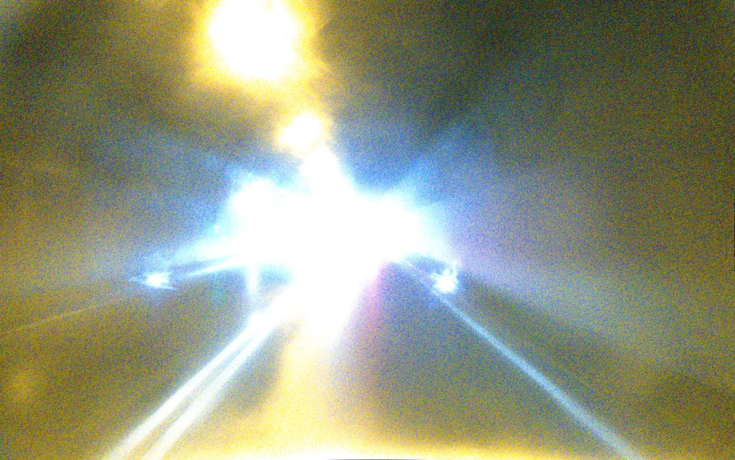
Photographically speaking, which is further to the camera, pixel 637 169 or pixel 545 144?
pixel 545 144

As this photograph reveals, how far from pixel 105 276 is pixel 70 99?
181 inches

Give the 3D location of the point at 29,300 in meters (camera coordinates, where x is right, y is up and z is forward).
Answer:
(-6.84, -1.40, 12.30)

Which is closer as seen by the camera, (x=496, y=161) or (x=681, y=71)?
(x=681, y=71)

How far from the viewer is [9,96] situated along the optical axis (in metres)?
11.4

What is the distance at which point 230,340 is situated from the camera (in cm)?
830

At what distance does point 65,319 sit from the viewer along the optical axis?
35.3 feet

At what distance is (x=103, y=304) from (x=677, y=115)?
10890mm

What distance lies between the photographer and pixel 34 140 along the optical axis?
12.7 metres

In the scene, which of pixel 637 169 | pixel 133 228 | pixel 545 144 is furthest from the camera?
pixel 133 228

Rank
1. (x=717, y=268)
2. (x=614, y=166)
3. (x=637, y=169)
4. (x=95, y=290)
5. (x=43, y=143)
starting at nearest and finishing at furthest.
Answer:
(x=717, y=268)
(x=637, y=169)
(x=614, y=166)
(x=43, y=143)
(x=95, y=290)

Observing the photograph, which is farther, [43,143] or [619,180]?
[43,143]

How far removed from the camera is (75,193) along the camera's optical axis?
47.8ft

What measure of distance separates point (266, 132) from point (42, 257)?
43.0 ft

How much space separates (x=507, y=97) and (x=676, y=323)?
760cm

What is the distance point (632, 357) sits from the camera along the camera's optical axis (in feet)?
23.8

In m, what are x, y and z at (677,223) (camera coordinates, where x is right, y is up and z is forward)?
(3.50, 0.03, 7.14)

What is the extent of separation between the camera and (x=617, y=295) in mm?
8398

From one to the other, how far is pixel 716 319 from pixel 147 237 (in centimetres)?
1771

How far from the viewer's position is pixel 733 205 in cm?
604

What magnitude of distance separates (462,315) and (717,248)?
572cm

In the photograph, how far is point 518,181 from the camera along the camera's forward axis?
45.3 ft

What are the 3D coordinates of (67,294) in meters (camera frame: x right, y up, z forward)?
(-6.77, -1.45, 13.69)
